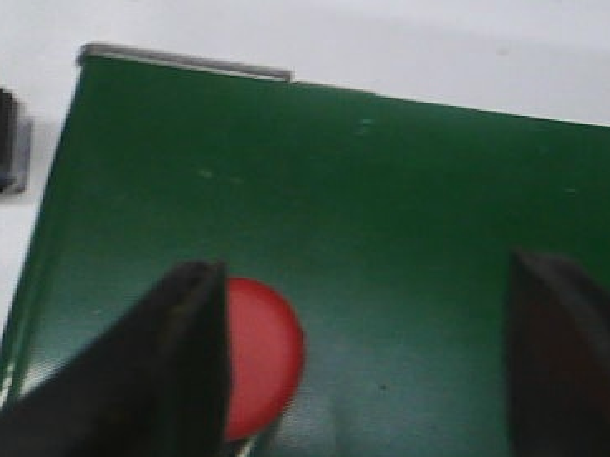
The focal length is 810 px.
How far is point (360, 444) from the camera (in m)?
0.261
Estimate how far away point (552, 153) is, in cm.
30.5
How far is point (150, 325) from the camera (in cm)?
9.4
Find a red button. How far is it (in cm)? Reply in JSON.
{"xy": [264, 355], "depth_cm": 21.8}
